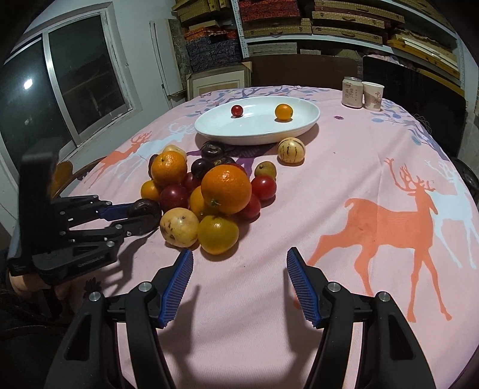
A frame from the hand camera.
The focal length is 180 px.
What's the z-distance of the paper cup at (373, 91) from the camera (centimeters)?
34.5 cm
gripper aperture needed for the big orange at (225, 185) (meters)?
0.043 m
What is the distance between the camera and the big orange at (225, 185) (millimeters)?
145 mm
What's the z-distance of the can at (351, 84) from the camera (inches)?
14.3 in
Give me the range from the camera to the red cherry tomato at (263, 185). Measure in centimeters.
19.3 cm
